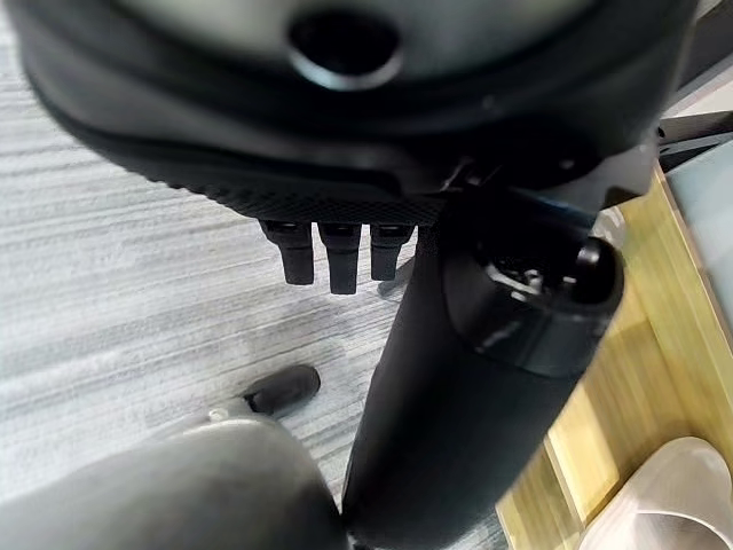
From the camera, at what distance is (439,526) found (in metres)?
0.067

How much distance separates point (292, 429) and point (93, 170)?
483 mm

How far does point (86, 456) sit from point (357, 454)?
59.1 centimetres

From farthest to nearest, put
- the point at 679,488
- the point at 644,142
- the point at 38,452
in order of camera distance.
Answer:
the point at 38,452 > the point at 679,488 > the point at 644,142

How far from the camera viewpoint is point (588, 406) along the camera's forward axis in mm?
350

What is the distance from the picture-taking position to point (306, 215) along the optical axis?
0.083 meters

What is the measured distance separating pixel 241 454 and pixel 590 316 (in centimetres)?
11.3

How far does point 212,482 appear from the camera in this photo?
0.103 metres

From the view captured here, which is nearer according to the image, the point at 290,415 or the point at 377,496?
the point at 377,496

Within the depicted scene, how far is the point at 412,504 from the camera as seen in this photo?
0.215ft

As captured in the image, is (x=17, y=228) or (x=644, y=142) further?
(x=17, y=228)

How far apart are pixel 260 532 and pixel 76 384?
54.9 centimetres

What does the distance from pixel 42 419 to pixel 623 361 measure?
72.5cm

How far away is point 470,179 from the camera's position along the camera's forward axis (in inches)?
2.32

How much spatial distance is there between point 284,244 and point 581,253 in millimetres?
104

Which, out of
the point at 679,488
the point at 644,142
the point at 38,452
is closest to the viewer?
the point at 644,142

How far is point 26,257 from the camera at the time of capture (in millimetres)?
477

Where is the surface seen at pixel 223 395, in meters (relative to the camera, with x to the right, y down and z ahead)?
(-0.237, 0.160, 0.514)

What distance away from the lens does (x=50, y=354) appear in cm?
46.7

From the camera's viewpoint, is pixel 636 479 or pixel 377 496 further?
pixel 636 479

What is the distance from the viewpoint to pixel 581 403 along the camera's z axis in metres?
0.348

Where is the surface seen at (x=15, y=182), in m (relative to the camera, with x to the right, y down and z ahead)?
(-0.515, -0.148, 0.474)

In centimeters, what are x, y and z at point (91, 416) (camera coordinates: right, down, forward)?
(-40.1, 17.6, 47.2)
